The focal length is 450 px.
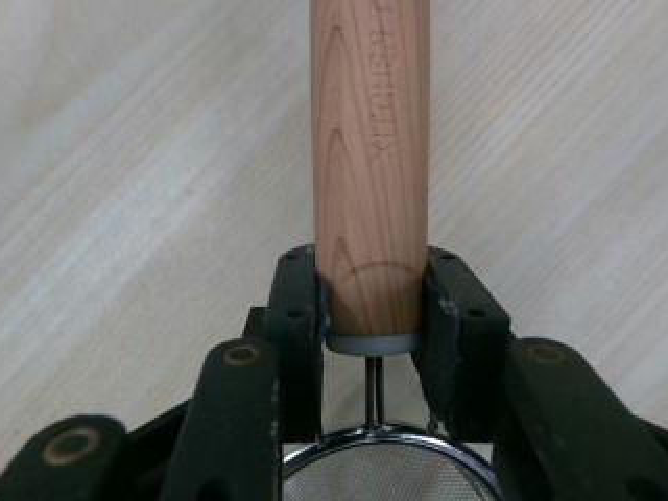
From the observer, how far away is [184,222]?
131mm

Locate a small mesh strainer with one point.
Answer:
(389, 472)

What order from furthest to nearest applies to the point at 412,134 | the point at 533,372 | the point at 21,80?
the point at 21,80
the point at 412,134
the point at 533,372

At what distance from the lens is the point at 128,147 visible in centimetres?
12.9

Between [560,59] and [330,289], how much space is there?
9.9cm

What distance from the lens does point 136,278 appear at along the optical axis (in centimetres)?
13.1

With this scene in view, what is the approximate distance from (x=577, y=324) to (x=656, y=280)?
0.027 meters

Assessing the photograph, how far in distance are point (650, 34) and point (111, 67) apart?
15.6 centimetres

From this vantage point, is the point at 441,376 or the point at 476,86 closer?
the point at 441,376

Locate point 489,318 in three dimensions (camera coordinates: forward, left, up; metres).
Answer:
(0.079, -0.027, -0.012)

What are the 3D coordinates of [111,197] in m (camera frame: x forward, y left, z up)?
(0.130, 0.064, 0.015)

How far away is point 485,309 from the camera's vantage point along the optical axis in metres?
0.082

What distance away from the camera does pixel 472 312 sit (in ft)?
0.268

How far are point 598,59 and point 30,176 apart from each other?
16.8 cm

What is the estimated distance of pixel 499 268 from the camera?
13.4 centimetres

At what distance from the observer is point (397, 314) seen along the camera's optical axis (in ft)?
0.311

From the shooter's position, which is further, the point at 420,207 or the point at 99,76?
the point at 99,76

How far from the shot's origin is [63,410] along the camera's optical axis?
0.434 ft
